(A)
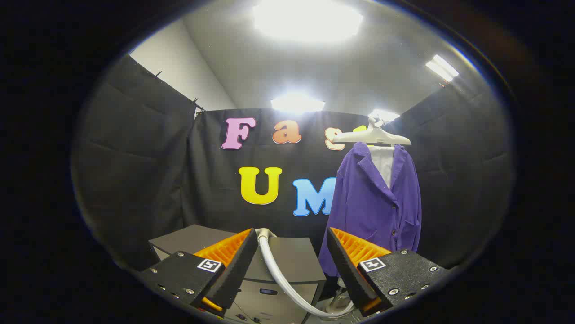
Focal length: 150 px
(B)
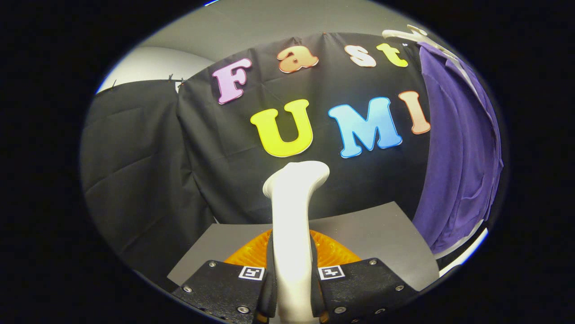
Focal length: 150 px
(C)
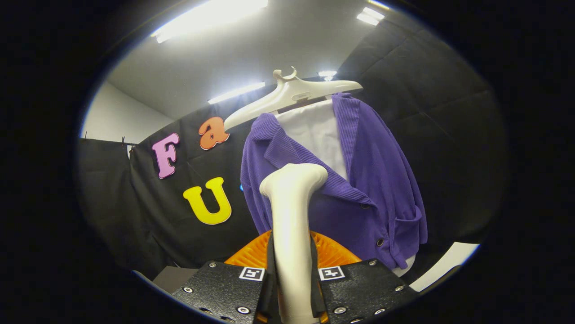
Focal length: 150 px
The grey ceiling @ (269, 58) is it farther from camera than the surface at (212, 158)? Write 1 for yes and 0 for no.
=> 1
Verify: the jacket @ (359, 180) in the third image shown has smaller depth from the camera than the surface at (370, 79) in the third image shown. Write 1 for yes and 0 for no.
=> 1
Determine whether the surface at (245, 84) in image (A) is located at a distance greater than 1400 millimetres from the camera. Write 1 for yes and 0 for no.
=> 1
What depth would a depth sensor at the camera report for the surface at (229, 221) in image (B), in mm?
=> Around 781 millimetres
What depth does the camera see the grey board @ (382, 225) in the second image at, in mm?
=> Around 237 millimetres
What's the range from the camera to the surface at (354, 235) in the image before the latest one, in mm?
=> Around 241 millimetres
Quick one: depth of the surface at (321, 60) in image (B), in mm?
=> Around 605 millimetres
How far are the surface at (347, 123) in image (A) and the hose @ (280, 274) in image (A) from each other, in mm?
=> Around 1398 millimetres
